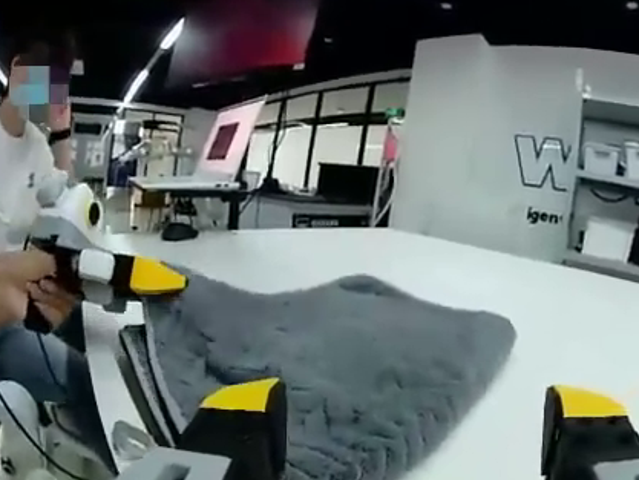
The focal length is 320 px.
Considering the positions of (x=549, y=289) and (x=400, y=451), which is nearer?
(x=400, y=451)

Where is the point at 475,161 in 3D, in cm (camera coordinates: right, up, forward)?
(135.2, 70.6, 255.6)

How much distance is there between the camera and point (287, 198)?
9.157 ft

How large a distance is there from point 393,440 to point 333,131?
4.66 meters

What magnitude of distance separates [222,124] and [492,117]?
251.4cm

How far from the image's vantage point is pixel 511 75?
233.6 cm

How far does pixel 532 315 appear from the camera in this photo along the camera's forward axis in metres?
0.41

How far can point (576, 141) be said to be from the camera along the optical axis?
1.54 meters

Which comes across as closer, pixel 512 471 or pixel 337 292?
pixel 512 471

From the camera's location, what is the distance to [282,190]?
3225 mm

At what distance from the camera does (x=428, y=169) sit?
280.6 centimetres

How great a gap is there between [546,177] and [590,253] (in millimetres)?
860

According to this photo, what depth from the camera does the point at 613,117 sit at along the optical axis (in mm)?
1535

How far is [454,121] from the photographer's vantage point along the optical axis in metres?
2.63

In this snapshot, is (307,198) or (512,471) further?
(307,198)

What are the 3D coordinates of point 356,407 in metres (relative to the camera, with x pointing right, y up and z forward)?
(0.018, -0.101, 0.178)

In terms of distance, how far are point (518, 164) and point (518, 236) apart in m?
0.65
